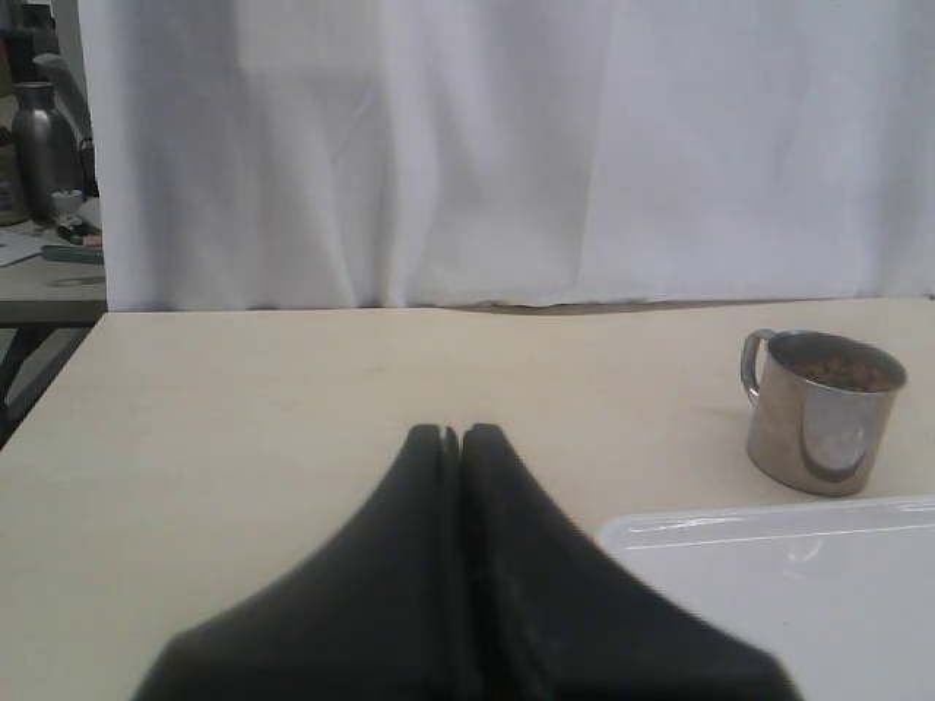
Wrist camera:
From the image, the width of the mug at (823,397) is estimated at 10cm.
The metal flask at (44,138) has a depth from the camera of 89cm.
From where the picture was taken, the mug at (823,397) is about 44cm away.
